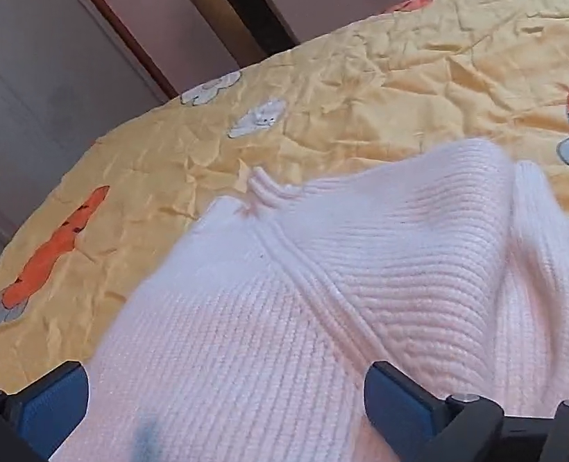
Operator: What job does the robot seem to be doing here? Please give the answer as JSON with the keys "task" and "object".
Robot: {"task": "handling fabric, possibly to pick it up or fold it", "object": "pale pink ribbed cloth"}
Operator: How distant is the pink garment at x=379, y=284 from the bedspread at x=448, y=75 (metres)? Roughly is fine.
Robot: About 0.27 m.
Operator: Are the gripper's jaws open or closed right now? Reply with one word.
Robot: Open
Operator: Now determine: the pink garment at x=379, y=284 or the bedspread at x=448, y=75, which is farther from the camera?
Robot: The bedspread.
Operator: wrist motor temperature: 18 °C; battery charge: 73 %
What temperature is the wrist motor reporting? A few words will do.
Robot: 18 °C
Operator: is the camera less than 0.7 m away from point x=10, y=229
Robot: No.
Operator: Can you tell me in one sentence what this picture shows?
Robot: A pale pink ribbed piece of clothing or fabric lies bunched up on a yellowish quilted cover with orange and white patterns, with two dark blue-grey gripper tips at the bottom edge.
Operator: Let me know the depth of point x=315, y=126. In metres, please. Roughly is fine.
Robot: About 0.44 m.
